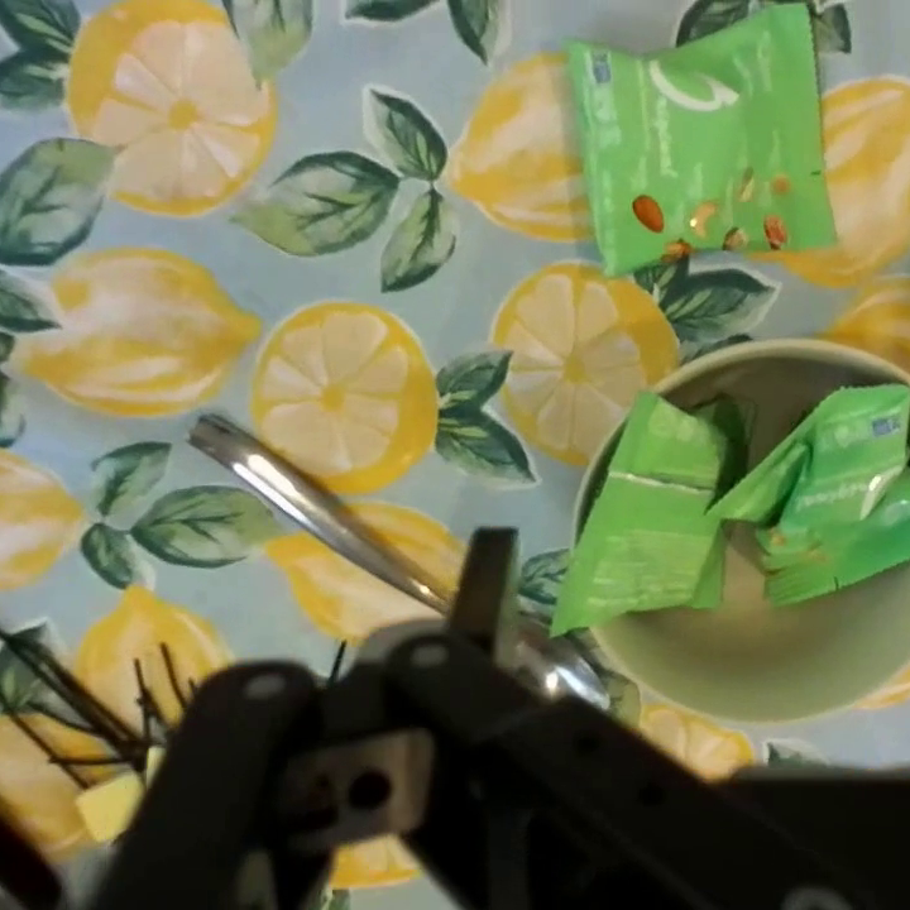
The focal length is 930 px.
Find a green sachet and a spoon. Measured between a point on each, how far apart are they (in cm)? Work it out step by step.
Green sachet: pixel (700, 115), depth ≈ 32.8 cm
Spoon: pixel (560, 674), depth ≈ 38.3 cm
Offset across the image ≈ 21.7 cm
Depth offset = 38.3 − 32.8 = 5.5 cm
Total distance = √(offset across the image² + depth offset²) = √(21.7² + 5.5²) = 22.4 cm
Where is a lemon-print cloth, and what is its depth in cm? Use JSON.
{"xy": [156, 210], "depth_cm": 35.0}
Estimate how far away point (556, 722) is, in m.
0.095
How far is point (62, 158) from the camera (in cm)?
34.4
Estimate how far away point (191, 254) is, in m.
0.355
